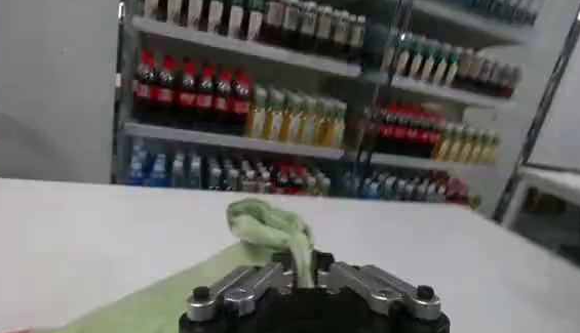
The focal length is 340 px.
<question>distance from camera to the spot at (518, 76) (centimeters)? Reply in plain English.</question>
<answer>Looking through the camera, the spot at (518, 76) is about 178 centimeters away.</answer>
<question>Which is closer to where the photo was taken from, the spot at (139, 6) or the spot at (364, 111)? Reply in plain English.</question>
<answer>Depth-wise, of the spot at (139, 6) and the spot at (364, 111), the nearer is the spot at (139, 6).</answer>
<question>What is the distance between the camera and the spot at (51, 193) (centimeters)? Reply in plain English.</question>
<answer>The range from the camera to the spot at (51, 193) is 48 centimeters.</answer>
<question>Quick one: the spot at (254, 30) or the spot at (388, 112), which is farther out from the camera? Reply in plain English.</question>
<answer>Of the spot at (388, 112) and the spot at (254, 30), the more remote from the camera is the spot at (388, 112).</answer>
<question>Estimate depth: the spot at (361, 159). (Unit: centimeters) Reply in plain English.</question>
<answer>The distance from the camera to the spot at (361, 159) is 149 centimeters.</answer>
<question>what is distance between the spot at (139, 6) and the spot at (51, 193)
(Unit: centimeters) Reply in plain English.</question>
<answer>The distance of the spot at (139, 6) from the spot at (51, 193) is about 91 centimeters.</answer>
